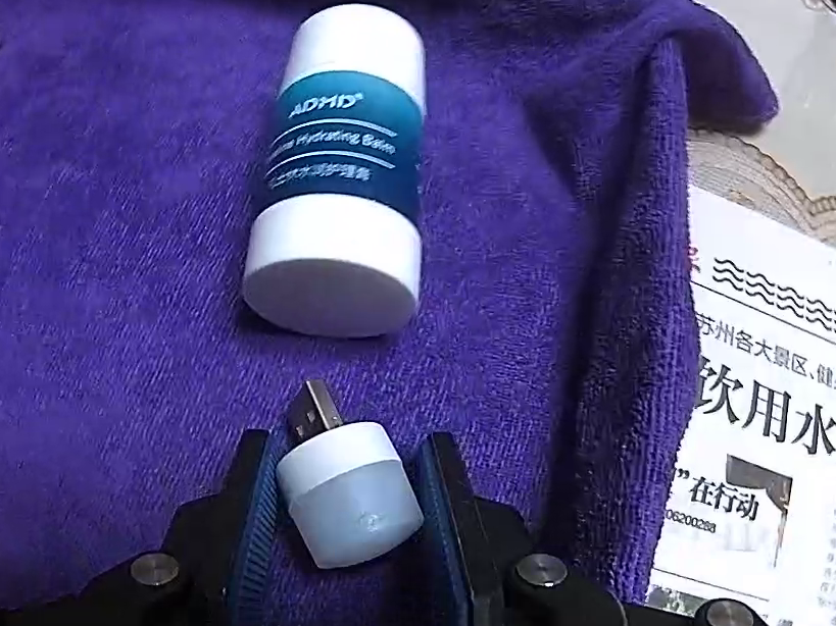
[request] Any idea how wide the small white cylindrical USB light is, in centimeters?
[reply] 2.2 centimeters
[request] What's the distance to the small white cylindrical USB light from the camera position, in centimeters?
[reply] 10.5 centimeters
